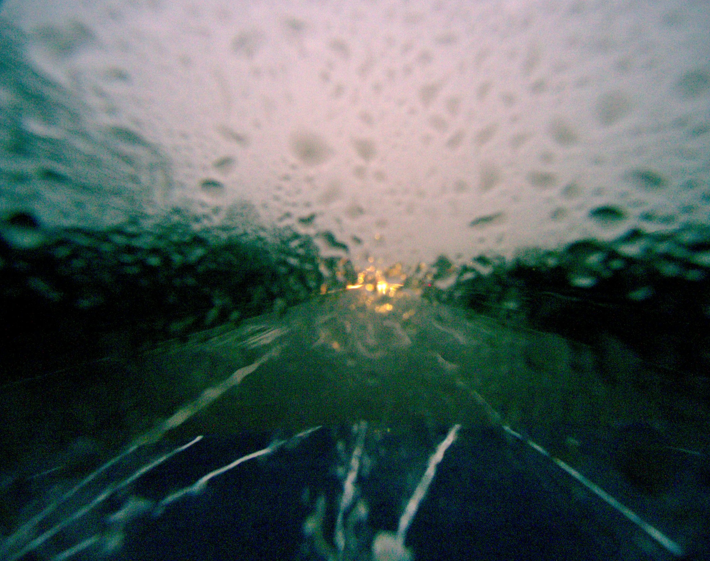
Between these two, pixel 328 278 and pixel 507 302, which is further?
pixel 328 278

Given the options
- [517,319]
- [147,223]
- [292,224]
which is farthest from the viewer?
[292,224]

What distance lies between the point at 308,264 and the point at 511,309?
174 ft

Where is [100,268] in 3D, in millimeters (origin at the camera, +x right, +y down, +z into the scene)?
(-8312, -397, 9406)

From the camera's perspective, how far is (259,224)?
6288 cm

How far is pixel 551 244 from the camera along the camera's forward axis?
114 feet

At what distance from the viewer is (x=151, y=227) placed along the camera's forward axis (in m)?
40.0

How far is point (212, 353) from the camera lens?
24.6ft

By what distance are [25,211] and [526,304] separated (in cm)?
2920

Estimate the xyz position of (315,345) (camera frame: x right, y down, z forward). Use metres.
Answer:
(-1.11, 1.84, 7.87)

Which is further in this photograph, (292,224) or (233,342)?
(292,224)

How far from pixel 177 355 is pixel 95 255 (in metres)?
5.54

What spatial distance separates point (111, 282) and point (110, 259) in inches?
30.1

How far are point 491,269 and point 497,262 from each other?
301 inches

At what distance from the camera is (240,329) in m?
12.0

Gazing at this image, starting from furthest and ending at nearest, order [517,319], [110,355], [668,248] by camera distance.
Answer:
[668,248] → [517,319] → [110,355]

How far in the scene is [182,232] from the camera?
182 feet

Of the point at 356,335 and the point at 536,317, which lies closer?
the point at 356,335

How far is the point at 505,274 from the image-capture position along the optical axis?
144 ft

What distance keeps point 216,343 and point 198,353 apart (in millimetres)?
1376

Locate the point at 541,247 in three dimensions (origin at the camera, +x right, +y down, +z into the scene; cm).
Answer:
(2684, -473, 3870)

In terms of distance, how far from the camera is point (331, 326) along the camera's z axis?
1153 centimetres

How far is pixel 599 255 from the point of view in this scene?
25.9m
